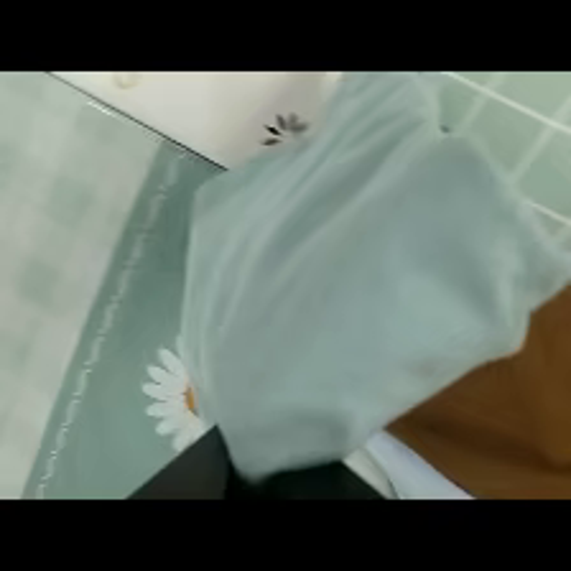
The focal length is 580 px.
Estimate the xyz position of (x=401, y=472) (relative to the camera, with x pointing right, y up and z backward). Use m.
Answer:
(0.125, -0.126, -0.475)

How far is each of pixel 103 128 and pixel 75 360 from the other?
217 mm

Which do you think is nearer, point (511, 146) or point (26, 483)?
point (511, 146)

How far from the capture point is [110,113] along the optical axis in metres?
0.50

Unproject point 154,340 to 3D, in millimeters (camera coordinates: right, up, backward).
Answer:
(-85, -21, -533)

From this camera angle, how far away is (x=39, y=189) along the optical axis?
21.16 inches

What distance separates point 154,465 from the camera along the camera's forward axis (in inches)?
22.03

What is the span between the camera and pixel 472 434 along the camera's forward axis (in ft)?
1.49

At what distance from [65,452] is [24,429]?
0.05 meters

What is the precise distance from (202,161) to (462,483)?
334mm

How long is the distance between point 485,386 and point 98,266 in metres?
0.34

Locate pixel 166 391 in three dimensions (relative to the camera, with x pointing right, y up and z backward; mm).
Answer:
(-75, -68, -540)

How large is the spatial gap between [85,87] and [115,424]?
0.31m

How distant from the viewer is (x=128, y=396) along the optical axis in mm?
553

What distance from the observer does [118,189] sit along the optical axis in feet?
1.69

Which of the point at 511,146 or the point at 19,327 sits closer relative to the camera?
the point at 511,146

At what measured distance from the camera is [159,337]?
1.743 ft

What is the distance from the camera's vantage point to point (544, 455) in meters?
0.44

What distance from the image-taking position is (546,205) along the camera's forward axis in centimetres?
41.8

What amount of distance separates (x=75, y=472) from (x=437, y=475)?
0.35 metres
